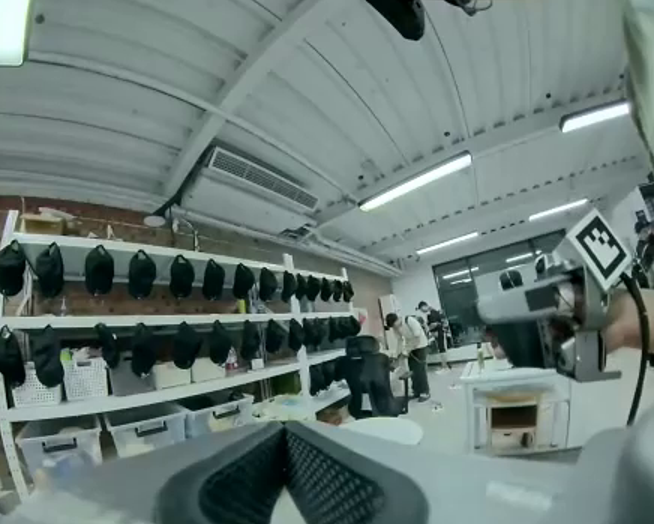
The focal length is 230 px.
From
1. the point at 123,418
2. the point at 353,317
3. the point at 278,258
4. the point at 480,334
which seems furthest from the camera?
the point at 480,334

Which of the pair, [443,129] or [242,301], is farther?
[443,129]

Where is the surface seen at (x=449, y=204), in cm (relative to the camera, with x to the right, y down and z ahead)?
(195.6, -94.7, 359.3)

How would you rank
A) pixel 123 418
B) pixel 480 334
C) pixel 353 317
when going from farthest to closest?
pixel 480 334
pixel 353 317
pixel 123 418

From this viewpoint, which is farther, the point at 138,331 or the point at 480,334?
the point at 480,334

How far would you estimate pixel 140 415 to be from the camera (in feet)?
2.77

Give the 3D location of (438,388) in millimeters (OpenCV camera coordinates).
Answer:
(1927, 1959, 3283)

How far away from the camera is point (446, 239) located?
4716 mm

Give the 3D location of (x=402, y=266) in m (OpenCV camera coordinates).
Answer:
(1.938, 0.083, 5.874)

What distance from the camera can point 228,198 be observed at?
6.465ft

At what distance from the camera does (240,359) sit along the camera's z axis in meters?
1.42

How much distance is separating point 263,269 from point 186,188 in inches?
44.05

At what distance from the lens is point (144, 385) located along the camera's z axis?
2.685 feet

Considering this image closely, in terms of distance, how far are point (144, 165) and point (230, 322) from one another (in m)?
1.65

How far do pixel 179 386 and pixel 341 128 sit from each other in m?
2.31

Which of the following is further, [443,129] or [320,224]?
[320,224]

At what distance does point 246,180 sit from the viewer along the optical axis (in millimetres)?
1850

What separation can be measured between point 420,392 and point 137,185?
14.654 feet

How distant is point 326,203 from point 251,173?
53.25 inches

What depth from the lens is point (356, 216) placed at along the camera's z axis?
355.4cm

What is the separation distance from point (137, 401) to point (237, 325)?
81.4 centimetres

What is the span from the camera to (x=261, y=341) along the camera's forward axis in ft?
5.09

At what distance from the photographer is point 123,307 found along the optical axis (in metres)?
1.25
